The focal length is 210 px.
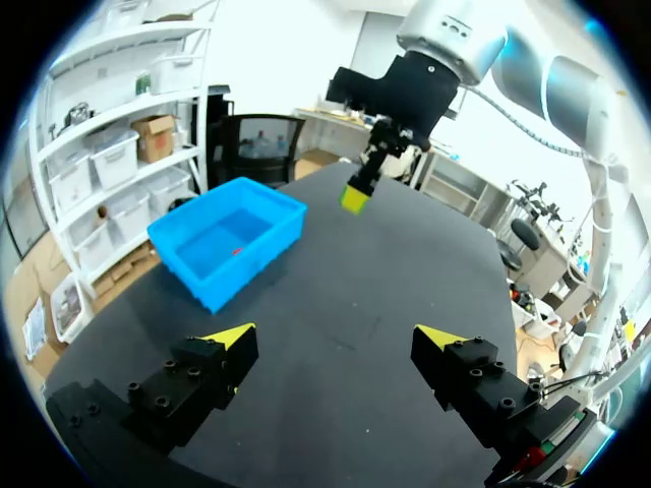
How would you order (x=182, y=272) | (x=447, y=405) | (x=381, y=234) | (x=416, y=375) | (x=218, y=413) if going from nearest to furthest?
1. (x=447, y=405)
2. (x=218, y=413)
3. (x=182, y=272)
4. (x=416, y=375)
5. (x=381, y=234)

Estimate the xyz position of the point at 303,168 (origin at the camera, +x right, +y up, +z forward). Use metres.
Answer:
(-0.384, 0.998, 2.511)

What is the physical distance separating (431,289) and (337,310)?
0.202m

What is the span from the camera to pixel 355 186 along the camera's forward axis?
0.671 ft

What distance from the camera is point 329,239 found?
0.426 m

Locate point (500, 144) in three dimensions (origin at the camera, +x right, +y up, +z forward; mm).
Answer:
(2314, 1448, 2052)

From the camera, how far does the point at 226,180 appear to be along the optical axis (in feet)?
3.573

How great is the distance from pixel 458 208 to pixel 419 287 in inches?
114.02

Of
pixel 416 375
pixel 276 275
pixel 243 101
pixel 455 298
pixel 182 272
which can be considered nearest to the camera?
pixel 182 272

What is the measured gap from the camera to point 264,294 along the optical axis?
29.5 cm

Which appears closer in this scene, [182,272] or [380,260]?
[182,272]

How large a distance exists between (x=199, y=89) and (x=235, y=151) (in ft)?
1.740

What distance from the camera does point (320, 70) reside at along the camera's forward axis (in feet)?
7.372

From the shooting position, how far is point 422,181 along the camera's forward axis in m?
2.402

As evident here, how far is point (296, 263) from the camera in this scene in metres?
0.356

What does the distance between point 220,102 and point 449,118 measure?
9.278 ft

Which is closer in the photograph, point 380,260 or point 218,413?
point 218,413

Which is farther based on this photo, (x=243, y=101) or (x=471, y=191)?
(x=471, y=191)

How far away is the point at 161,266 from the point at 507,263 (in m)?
1.757

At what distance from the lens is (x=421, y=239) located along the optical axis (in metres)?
0.510

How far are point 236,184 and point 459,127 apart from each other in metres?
3.166

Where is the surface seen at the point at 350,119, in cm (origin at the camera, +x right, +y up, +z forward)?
(19.3, 158.6, 228.8)

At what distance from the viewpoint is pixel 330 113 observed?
7.822 ft
